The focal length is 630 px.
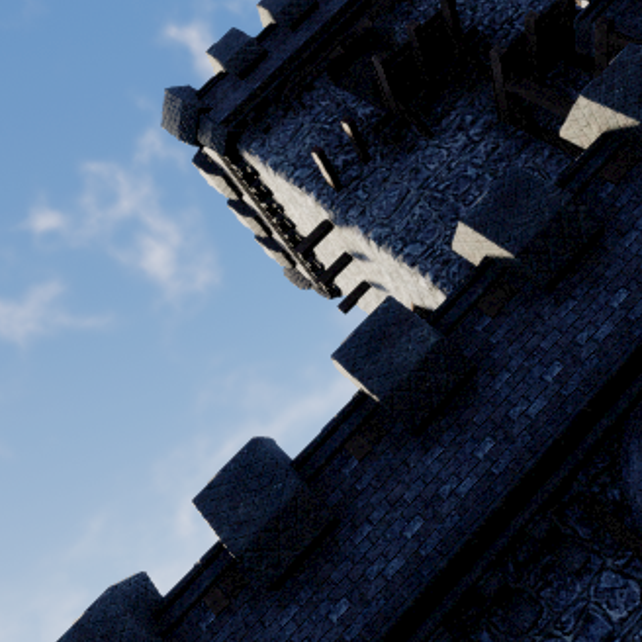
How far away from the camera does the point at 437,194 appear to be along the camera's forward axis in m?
17.5

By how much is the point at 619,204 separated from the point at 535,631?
650 centimetres

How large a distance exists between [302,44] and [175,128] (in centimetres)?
519

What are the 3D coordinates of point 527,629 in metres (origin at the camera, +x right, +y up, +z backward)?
(2.69, -3.99, -7.63)

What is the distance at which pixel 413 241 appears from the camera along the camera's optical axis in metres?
17.0

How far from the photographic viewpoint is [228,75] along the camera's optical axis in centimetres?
2264

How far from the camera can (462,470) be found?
28.3 ft

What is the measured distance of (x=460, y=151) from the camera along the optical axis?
17.9 metres

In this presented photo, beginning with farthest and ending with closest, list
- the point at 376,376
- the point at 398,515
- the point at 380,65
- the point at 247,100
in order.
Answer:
the point at 247,100
the point at 380,65
the point at 376,376
the point at 398,515

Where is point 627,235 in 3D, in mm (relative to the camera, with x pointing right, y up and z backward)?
(4764, 1318, -9284)

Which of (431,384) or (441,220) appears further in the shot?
(441,220)

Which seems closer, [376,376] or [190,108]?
[376,376]

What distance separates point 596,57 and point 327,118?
8.33 metres

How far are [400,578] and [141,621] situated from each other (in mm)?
3830

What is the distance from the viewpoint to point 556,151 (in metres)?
16.6

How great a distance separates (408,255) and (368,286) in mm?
5571

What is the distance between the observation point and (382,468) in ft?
29.9

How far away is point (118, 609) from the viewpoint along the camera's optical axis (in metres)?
9.14

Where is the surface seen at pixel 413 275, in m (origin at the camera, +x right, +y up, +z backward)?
(2.60, 1.23, -16.88)

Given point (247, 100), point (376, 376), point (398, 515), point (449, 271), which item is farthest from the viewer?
point (247, 100)

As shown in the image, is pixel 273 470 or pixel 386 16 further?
pixel 386 16

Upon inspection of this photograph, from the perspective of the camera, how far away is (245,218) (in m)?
26.2

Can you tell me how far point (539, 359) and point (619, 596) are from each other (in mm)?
3363
